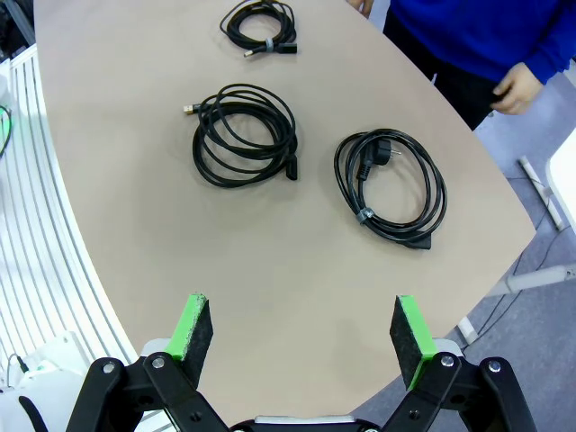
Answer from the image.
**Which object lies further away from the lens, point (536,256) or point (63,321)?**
Point (536,256)

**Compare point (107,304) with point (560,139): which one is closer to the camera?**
Point (107,304)

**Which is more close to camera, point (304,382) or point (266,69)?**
Point (304,382)

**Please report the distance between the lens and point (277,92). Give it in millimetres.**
458 mm

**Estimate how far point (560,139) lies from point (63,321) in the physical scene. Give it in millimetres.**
2756 mm

